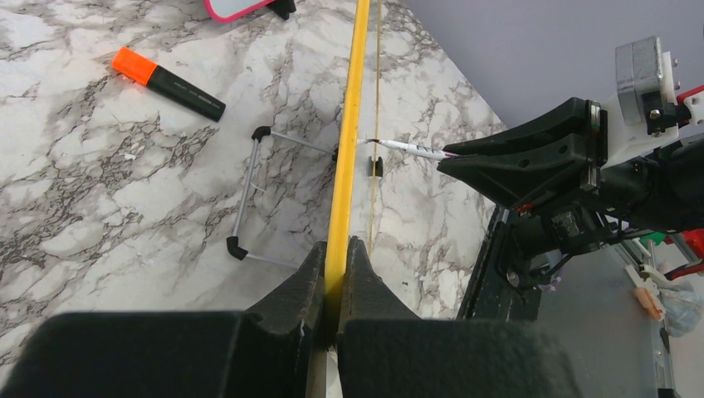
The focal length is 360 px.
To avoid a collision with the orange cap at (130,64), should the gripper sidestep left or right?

right

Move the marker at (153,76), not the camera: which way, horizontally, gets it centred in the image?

right

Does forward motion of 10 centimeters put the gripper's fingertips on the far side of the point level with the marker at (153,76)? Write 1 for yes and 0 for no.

0

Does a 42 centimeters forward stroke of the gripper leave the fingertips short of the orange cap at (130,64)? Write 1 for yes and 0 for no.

0

